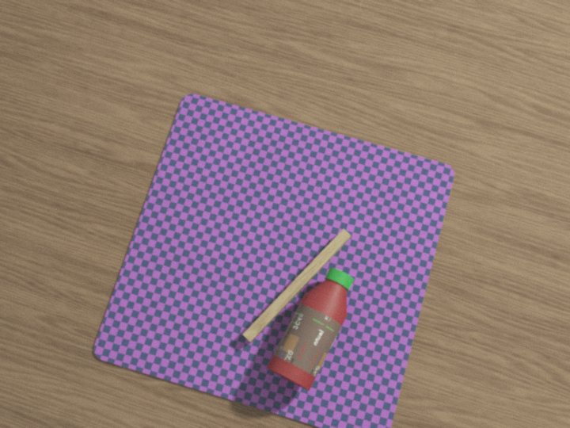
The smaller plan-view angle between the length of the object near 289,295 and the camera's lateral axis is 46 degrees.
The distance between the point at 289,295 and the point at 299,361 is 8.4 centimeters.
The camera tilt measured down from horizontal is 75 degrees.
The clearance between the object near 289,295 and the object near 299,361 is 1.0 centimeters.
